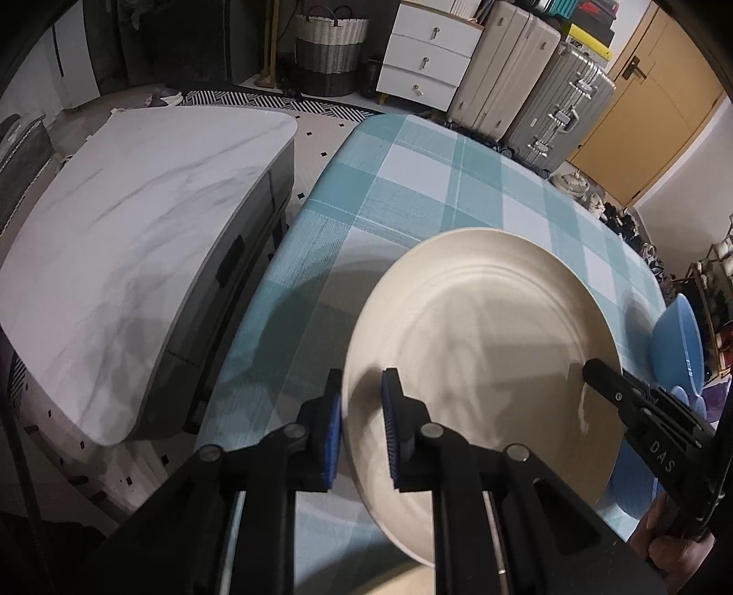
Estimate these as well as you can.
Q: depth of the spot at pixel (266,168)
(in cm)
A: 36.1 cm.
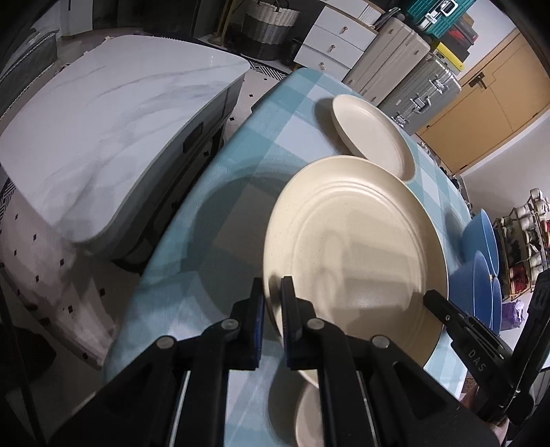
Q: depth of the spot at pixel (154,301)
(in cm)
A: 14.2 cm.
